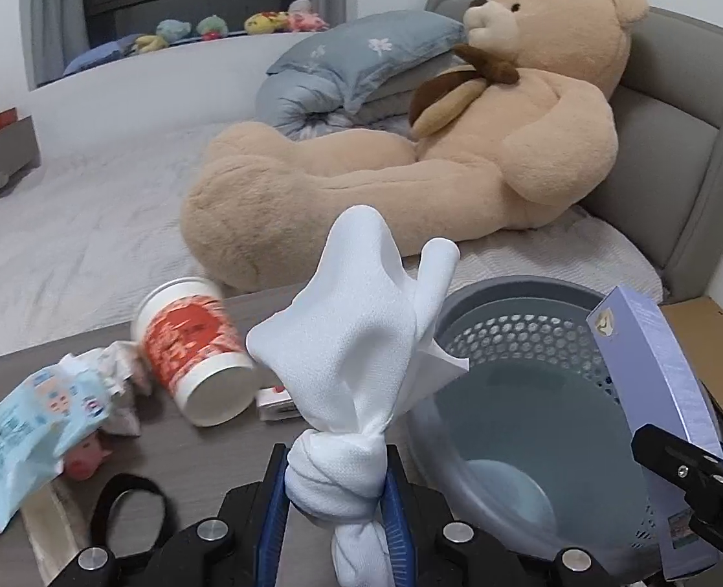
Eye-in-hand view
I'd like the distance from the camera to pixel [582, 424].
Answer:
36.7 cm
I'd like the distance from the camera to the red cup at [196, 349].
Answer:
21.4 cm
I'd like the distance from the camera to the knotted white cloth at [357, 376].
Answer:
9.6 cm
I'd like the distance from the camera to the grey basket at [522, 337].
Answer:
36.6 cm
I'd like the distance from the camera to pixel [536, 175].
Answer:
52.7 cm
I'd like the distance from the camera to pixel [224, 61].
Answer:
140.4 cm
